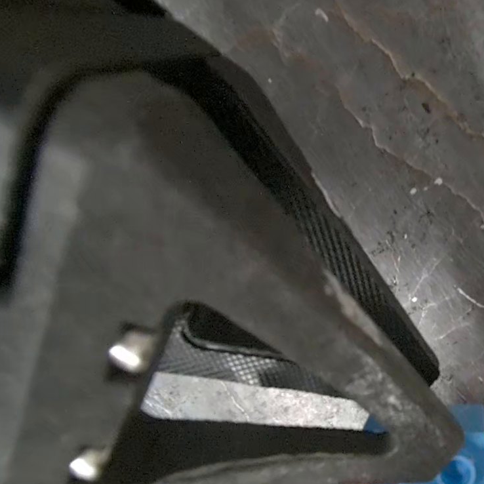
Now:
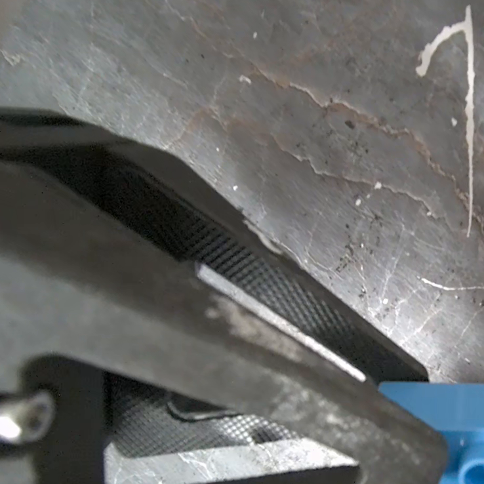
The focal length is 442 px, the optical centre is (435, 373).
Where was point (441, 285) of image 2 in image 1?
[474, 300]
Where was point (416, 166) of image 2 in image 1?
[483, 175]
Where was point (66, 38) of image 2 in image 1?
out of view
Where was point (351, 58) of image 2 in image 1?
[446, 38]
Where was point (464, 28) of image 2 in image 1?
out of view
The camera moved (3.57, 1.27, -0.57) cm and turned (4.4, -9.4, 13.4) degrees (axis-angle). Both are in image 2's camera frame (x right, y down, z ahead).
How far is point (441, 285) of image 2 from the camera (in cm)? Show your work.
Same point in image 1: (474, 300)
Lens distortion: small, but non-square pixels can throw off triangulation
Depth: about 17.4 cm
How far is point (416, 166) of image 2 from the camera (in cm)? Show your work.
Same point in image 1: (483, 175)
Lens distortion: small, but non-square pixels can throw off triangulation
Depth: about 16.5 cm
